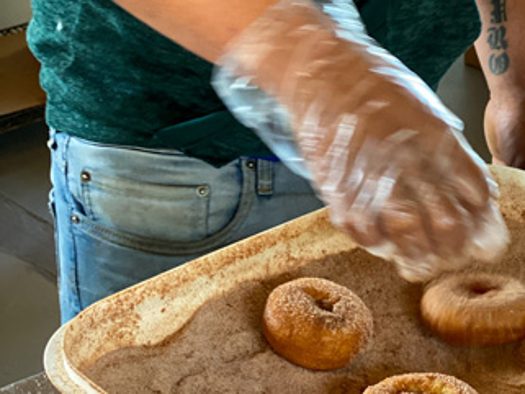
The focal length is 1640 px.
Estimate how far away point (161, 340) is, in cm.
120.9
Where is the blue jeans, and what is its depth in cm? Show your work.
Pixel: (154, 213)
Endpoints: (56, 229), (308, 183)
Size in pixels = sqrt((308 - 56)^2 + (229 - 183)^2) = 256 px
Actual size: about 21.0 cm
Depth = focal length * actual size / size in pixels = 1640 * 21.0 / 256 = 134.5 cm
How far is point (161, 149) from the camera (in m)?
1.310
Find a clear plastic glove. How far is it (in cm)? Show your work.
Pixel: (363, 134)
Endpoints: (259, 20), (484, 259)
Size in pixels = sqrt((484 - 259)^2 + (259 - 20)^2) = 328 px
Actual size: about 20.0 cm
Depth = focal length * actual size / size in pixels = 1640 * 20.0 / 328 = 100.0 cm
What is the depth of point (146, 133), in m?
1.306
